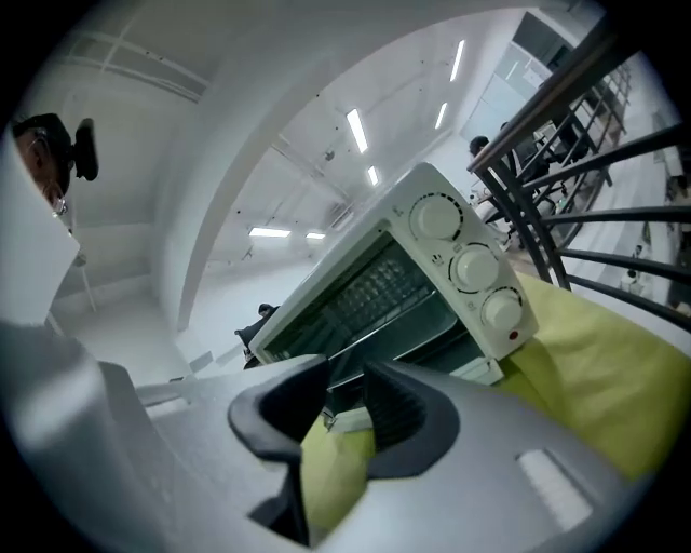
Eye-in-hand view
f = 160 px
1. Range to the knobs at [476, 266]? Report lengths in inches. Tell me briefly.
The z-distance from the camera to the knobs at [476, 266] is 5.1 in.
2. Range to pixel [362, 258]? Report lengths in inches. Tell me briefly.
The z-distance from the camera to pixel [362, 258] is 8.0 in.
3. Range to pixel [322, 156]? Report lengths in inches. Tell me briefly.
The z-distance from the camera to pixel [322, 156] is 118.7 in.
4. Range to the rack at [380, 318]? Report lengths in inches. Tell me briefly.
The z-distance from the camera to the rack at [380, 318] is 18.5 in.
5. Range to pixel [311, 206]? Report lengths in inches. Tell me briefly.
The z-distance from the camera to pixel [311, 206] is 170.1 in.
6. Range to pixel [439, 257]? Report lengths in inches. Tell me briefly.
The z-distance from the camera to pixel [439, 257] is 6.0 in.
